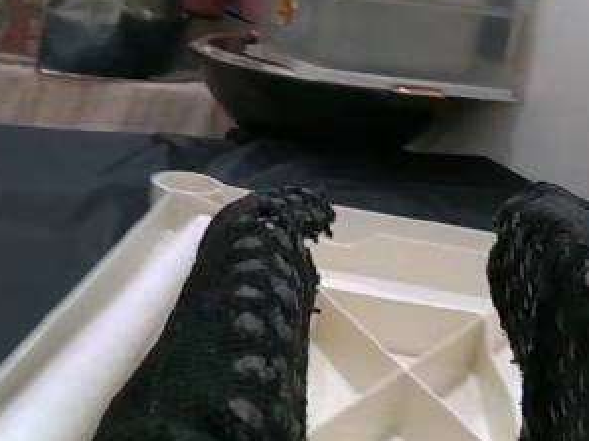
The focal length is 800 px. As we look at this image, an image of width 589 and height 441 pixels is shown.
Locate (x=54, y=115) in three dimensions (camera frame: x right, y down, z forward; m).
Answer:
(-0.314, -0.139, 1.066)

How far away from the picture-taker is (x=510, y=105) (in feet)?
3.007

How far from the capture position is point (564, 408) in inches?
2.97

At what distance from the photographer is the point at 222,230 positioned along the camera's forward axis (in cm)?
8.9

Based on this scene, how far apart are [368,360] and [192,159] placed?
398 mm

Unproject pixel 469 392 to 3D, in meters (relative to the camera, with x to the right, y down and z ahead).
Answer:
(0.087, 0.085, 0.402)

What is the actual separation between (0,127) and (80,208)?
23.1 centimetres

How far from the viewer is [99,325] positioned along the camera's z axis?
0.373 m

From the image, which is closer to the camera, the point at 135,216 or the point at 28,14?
the point at 135,216

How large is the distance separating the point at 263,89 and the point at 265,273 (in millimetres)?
799

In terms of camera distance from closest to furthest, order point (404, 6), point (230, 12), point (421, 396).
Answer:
point (421, 396) < point (404, 6) < point (230, 12)

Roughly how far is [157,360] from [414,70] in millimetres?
826

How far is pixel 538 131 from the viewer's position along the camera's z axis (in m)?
0.880

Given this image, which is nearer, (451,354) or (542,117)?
(451,354)

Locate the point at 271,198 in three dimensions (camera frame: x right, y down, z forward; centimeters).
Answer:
(-0.2, -0.3, 9.4)

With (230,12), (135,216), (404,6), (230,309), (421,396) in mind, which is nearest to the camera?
(230,309)

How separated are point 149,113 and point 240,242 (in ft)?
3.426

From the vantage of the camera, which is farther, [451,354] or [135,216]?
[135,216]

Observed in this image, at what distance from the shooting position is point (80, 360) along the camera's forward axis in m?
0.337

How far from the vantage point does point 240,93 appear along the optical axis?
0.889 meters

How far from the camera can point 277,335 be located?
0.235 feet

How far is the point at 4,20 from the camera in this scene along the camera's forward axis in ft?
3.432

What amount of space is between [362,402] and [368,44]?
1.829 feet
